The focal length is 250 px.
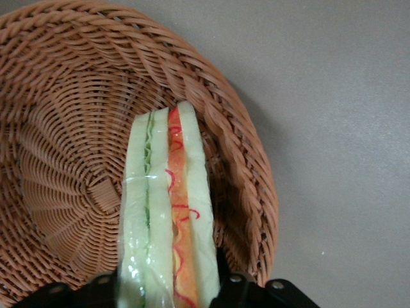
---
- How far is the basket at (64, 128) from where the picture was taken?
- 8.5 in
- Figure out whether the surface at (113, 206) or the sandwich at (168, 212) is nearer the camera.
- The sandwich at (168, 212)
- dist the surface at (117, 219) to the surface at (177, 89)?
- 5.1 in
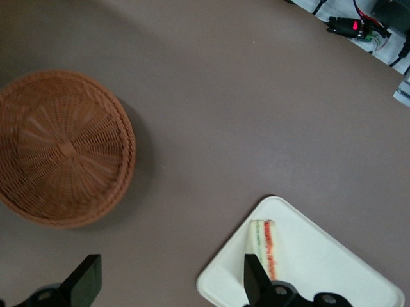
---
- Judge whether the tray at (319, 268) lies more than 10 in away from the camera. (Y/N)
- Y
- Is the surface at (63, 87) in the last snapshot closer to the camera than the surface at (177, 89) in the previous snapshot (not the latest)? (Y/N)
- N
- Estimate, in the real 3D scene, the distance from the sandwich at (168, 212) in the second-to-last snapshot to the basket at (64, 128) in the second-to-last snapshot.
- 5.6 in
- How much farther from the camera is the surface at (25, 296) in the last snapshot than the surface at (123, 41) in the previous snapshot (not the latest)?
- 14.3 in
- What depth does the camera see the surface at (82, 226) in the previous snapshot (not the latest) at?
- 9.2 in
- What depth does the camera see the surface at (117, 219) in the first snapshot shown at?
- 8.8 in
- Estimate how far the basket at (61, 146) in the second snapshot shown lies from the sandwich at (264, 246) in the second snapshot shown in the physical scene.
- 17.3 in
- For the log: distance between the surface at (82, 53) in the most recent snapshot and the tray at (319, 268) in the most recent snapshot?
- 25.6 in
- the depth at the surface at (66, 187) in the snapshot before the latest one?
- 8.9 in
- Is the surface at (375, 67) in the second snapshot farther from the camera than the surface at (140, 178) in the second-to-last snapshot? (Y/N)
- Y
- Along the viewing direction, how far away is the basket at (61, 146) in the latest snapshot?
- 19.1 in
